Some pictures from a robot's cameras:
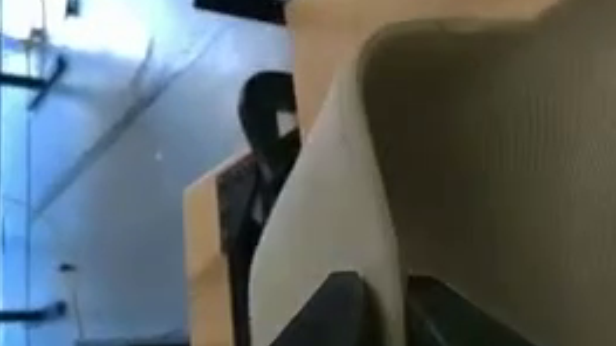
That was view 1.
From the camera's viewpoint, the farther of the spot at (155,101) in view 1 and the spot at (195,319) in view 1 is the spot at (155,101) in view 1.
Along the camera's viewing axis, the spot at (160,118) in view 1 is 2.83 meters out.
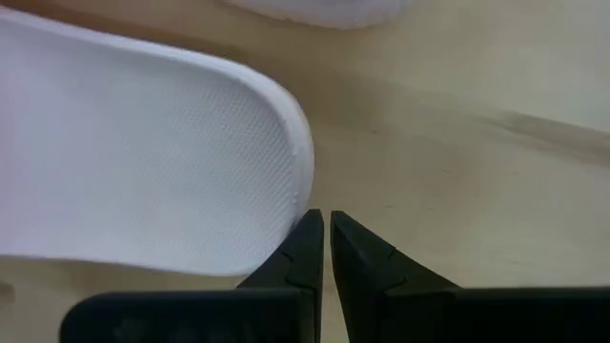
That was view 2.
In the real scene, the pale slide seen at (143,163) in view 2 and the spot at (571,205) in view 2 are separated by 0.17 meters, point to point.
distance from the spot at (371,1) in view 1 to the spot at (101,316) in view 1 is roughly 3.17 meters
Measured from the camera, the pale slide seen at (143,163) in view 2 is 0.13 meters away.
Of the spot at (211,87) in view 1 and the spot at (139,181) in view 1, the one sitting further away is the spot at (139,181) in view 1.
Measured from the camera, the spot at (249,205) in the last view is 0.13 meters away.
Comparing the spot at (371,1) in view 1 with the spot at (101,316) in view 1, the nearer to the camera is the spot at (371,1) in view 1.
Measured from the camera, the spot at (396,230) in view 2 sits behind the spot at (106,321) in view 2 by 0.09 meters.
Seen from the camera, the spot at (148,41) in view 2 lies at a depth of 0.12 meters.
